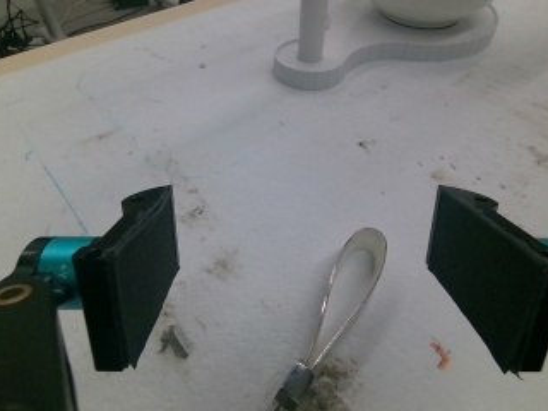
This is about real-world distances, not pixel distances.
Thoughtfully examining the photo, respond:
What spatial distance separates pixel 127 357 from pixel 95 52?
0.330 metres

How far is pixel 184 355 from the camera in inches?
6.24

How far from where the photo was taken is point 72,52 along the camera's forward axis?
33.1 centimetres

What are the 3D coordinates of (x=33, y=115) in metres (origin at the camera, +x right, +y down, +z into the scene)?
(-0.175, -0.065, 0.267)

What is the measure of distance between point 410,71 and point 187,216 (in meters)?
0.226

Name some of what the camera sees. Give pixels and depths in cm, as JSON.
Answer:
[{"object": "small nut-like fitting", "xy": [293, 382], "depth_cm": 13.6}]

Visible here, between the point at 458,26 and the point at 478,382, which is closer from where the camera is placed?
the point at 478,382

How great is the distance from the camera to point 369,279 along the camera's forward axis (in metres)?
0.183

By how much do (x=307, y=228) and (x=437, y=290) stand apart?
7.1 cm

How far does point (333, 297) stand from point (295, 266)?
2.4cm

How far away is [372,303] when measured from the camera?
6.89 inches

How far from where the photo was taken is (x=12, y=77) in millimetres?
300

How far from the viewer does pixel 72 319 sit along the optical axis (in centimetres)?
16.8

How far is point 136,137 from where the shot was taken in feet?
0.827

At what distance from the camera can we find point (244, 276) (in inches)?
7.24

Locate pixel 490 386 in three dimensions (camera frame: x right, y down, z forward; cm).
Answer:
(8.9, 7.4, 15.2)

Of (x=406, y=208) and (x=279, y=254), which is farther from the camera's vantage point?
(x=406, y=208)
